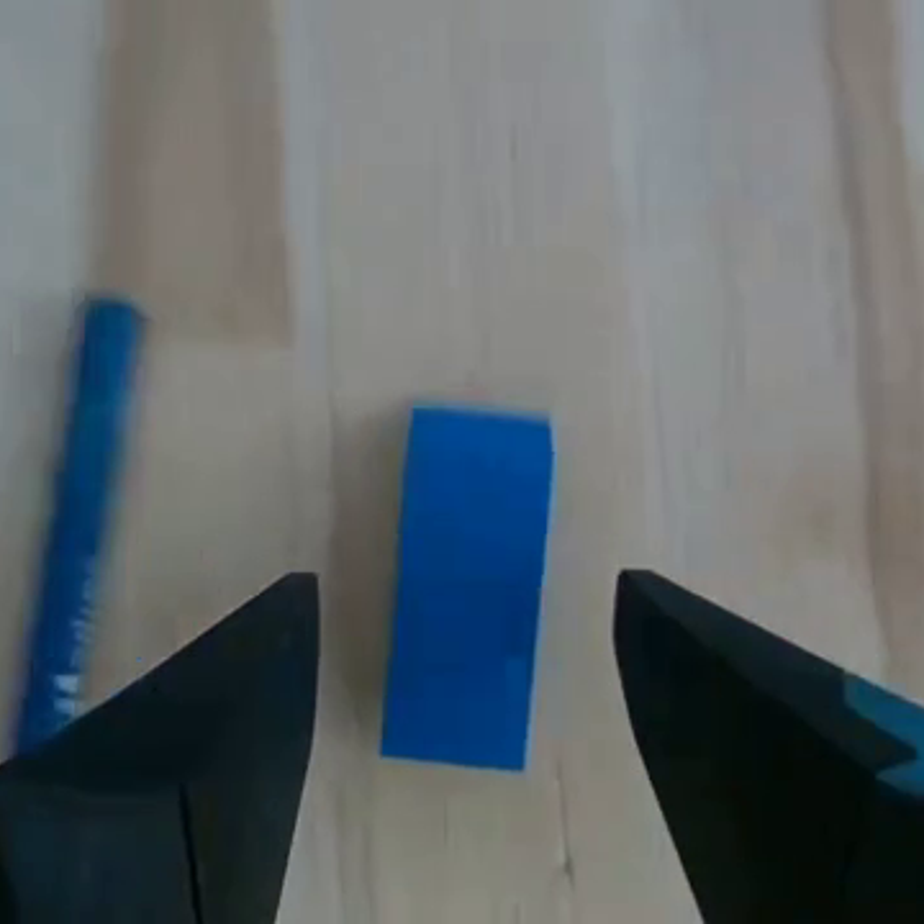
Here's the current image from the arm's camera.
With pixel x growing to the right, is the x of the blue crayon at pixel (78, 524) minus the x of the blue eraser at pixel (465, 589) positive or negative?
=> negative
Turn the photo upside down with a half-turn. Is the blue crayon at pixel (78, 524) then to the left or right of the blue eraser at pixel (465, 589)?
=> right
